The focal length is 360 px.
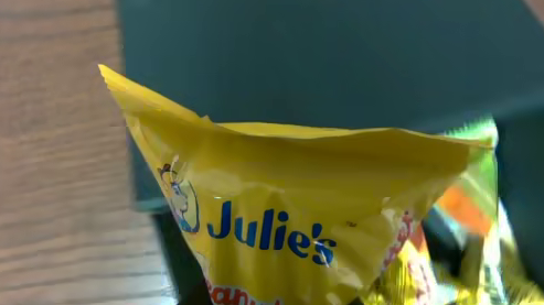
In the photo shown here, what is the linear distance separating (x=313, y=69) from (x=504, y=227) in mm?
152

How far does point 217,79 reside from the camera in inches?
6.87

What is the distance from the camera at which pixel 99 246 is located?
23.6 centimetres

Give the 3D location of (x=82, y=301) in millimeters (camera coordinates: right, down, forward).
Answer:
(-127, 100, 238)

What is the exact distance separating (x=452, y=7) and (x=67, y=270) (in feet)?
0.92

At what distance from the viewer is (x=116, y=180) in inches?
9.19

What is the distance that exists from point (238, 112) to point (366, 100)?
0.193 ft

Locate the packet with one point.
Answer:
(299, 225)

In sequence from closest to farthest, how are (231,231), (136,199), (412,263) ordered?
1. (231,231)
2. (136,199)
3. (412,263)

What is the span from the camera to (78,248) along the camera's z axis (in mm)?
236

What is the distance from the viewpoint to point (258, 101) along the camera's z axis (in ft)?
0.55

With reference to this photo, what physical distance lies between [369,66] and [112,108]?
6.36 inches

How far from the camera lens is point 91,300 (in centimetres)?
23.8

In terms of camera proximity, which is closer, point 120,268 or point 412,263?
point 412,263

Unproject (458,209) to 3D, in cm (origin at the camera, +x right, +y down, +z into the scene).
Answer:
(10.7, 3.3, 20.5)

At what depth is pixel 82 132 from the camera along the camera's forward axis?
0.758ft

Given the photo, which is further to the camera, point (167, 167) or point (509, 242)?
point (509, 242)

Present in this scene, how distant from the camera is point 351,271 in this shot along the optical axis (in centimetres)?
6.4
